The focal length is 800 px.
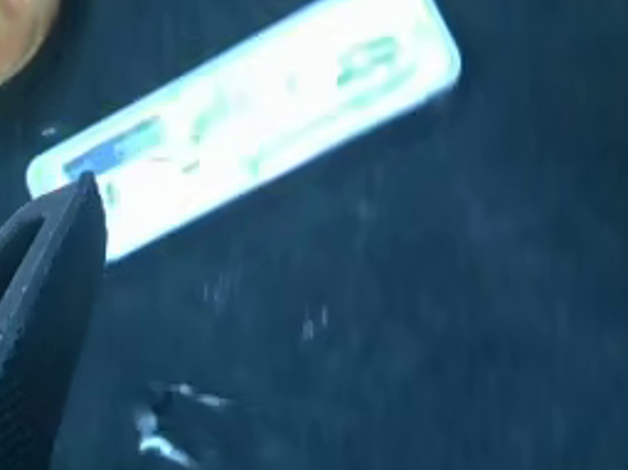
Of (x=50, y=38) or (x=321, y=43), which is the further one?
(x=50, y=38)

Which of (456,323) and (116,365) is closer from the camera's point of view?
(456,323)

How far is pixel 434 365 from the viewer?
0.218m

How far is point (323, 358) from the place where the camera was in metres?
0.225

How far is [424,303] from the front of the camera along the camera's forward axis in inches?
8.62

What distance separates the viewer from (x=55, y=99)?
0.798ft

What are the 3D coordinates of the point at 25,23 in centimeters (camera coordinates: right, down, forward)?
(-8.2, -6.0, 23.0)

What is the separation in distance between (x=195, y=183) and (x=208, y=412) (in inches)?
2.61

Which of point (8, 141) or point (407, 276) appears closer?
point (407, 276)

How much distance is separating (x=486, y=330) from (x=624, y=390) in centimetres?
3.9

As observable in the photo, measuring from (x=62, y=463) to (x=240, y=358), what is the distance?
66 millimetres

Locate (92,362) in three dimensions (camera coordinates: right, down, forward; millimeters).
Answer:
(-66, 38, 240)

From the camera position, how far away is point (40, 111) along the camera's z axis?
245mm

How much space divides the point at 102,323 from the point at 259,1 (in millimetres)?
105

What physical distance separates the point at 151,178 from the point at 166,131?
0.55 inches

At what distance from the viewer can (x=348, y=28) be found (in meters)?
0.220

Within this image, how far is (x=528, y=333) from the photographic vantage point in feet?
0.698

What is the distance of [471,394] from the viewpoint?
0.709 feet

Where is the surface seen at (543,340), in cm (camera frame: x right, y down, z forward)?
(6.1, 2.8, 21.2)

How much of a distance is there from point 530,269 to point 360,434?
6.5 cm

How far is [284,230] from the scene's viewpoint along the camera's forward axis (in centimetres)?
22.8
